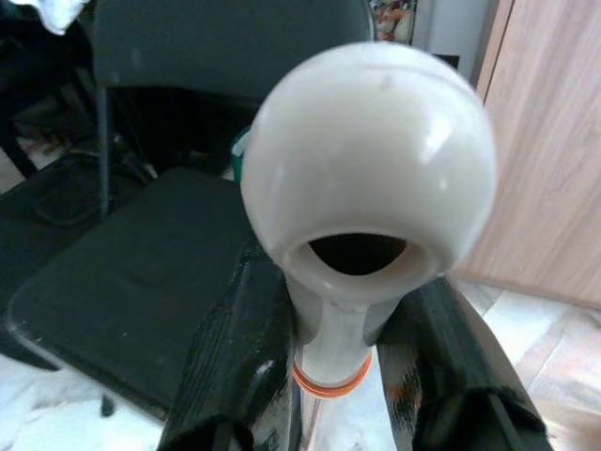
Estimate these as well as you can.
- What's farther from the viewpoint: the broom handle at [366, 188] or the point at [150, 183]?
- the point at [150, 183]
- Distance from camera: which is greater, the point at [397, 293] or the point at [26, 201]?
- the point at [26, 201]
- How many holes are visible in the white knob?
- One hole
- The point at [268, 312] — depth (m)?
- 0.06 m
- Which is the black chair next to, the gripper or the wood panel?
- The black chair is next to the gripper.
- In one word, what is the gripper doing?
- Grasping
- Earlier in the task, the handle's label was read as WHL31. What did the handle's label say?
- The handle's label said WHL31.
